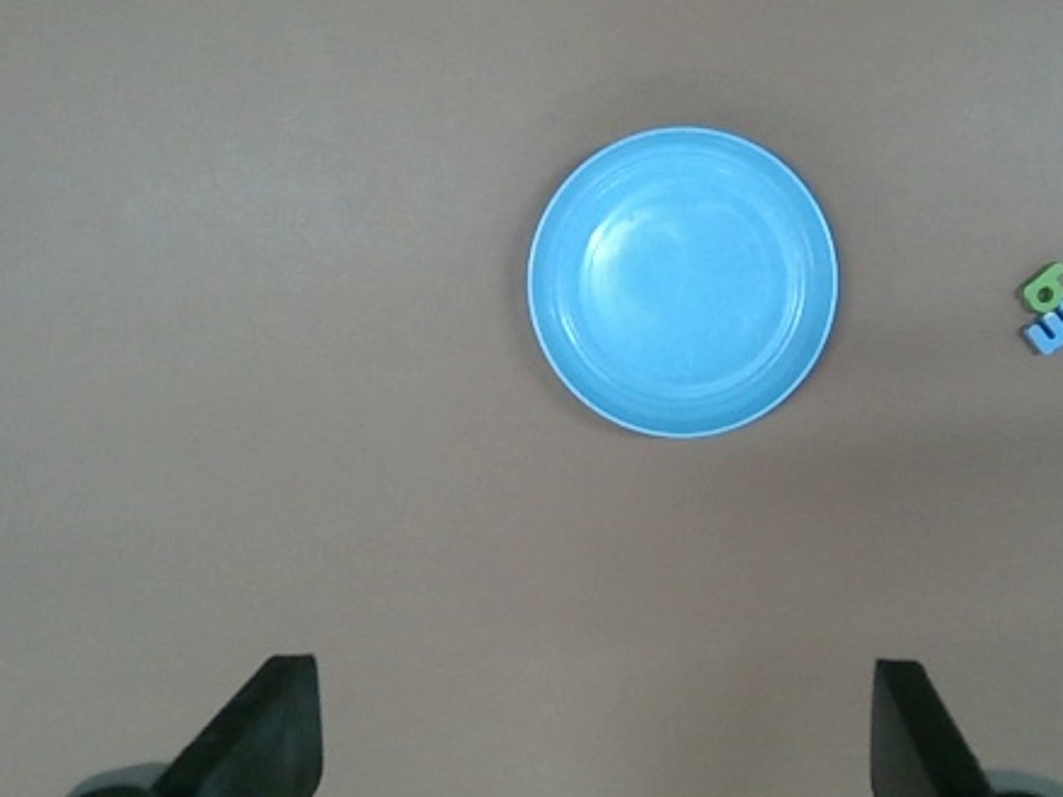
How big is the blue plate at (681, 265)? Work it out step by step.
True size ≈ 20.0 cm
Opposite edges: (682, 127), (682, 437)
Apparent size = 437 - 127 = 310 px
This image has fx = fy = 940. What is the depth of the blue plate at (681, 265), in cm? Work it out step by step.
Distance = focal length · true size / apparent size = 940 · 20.0 / 310 = 60.6 cm
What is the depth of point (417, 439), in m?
0.637
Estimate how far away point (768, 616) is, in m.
0.660
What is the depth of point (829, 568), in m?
0.657
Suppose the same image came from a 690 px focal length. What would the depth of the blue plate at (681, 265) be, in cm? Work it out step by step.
Distance = focal length · true size / apparent size = 690 · 20.0 / 310 = 44.5 cm
